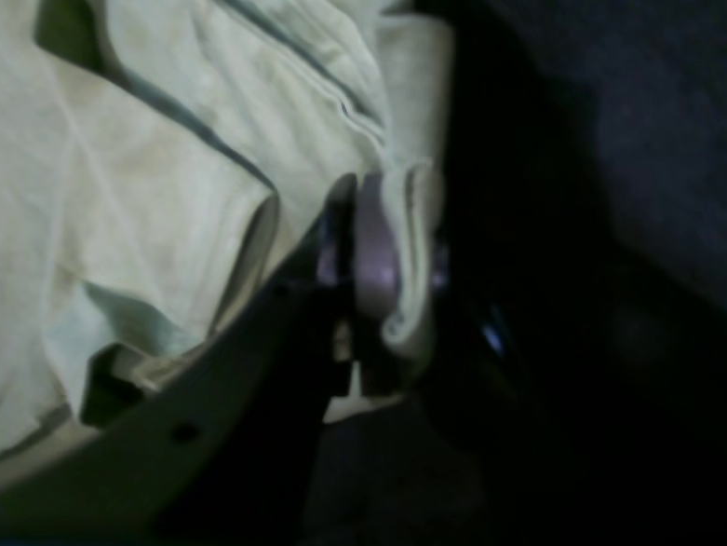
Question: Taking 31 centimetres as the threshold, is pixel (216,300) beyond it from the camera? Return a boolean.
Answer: false

